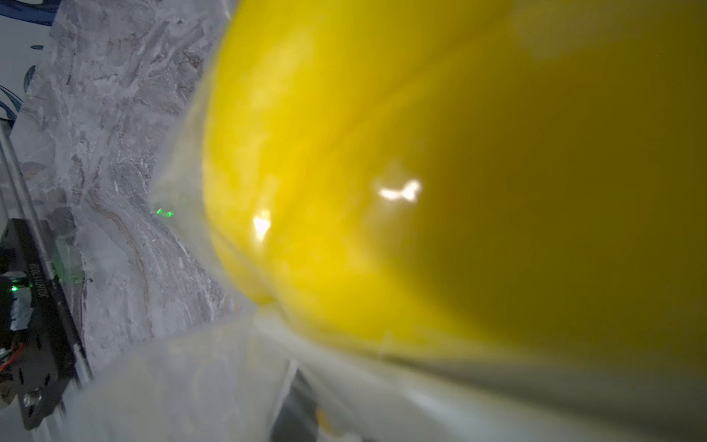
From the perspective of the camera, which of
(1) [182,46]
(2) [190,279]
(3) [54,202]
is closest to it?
(2) [190,279]

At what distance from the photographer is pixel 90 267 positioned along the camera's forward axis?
213mm

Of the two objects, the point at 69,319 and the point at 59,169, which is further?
the point at 59,169

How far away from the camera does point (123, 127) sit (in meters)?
0.21

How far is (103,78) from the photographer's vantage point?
0.782 feet

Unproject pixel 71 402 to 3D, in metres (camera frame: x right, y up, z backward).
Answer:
(-0.221, -0.142, -0.202)

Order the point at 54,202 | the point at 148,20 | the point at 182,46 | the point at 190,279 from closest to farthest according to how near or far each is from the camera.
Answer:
1. the point at 190,279
2. the point at 182,46
3. the point at 148,20
4. the point at 54,202

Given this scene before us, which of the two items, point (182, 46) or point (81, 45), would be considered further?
point (81, 45)

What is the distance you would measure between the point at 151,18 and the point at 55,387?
0.973ft

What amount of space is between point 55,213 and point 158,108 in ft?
0.58

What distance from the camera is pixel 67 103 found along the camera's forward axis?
26.7 centimetres

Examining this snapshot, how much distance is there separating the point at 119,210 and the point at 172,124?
0.08 m

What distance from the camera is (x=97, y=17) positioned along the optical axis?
0.849ft

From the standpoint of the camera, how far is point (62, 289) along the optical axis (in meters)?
0.23

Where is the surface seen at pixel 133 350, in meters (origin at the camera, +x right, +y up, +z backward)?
(-0.149, -0.089, -0.176)

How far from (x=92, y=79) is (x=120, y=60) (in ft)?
0.17

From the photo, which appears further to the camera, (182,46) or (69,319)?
(69,319)

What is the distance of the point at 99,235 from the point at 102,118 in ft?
0.34

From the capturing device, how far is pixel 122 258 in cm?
19.4

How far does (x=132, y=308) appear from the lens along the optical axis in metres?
0.18

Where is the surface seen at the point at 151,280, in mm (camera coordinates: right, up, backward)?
(-136, -43, -175)

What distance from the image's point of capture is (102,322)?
197 millimetres

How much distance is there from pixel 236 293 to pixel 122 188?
0.502 feet
